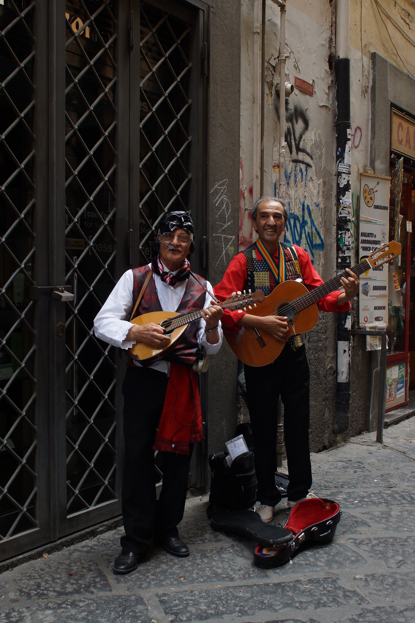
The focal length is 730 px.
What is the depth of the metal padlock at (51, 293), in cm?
327.4
